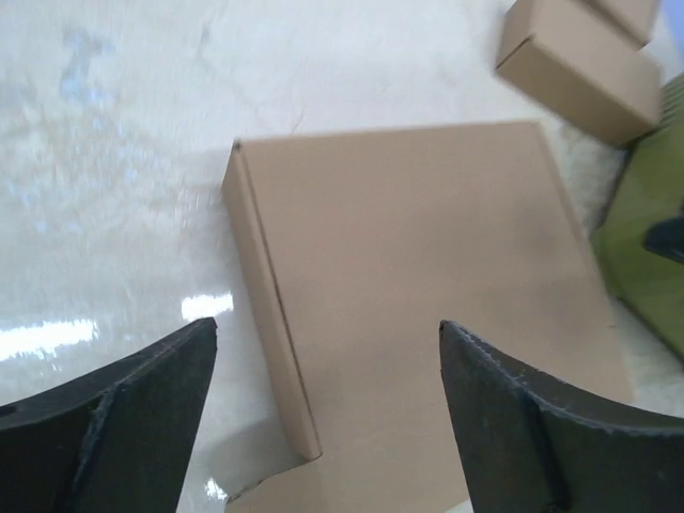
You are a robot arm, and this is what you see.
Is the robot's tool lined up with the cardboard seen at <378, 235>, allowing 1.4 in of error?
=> no
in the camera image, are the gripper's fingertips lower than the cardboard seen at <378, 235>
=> yes
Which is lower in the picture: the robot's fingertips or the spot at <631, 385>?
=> the spot at <631, 385>
